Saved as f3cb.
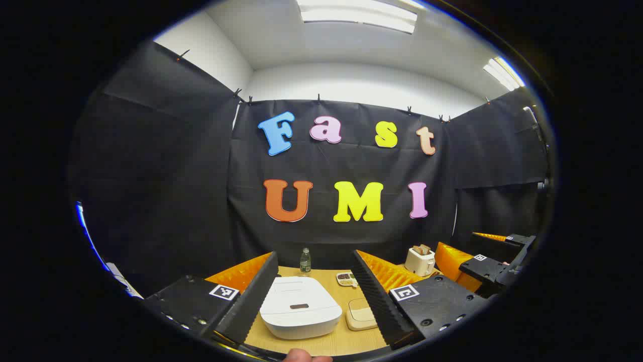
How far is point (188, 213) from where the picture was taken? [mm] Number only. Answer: 607
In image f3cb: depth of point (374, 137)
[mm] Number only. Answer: 1024
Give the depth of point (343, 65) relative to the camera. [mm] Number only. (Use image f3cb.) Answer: 1566
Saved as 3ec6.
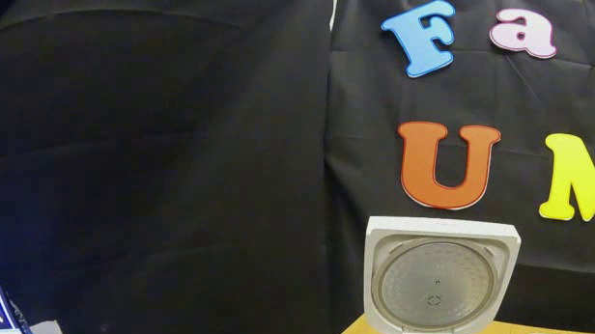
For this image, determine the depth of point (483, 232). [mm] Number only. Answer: 339
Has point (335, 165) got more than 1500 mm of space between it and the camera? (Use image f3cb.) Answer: no
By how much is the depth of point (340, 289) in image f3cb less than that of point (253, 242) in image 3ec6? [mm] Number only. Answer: 256
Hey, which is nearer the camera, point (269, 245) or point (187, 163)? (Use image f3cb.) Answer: point (187, 163)
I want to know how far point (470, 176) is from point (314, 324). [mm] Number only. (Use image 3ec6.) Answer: 780
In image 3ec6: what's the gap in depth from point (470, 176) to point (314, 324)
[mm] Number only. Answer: 160
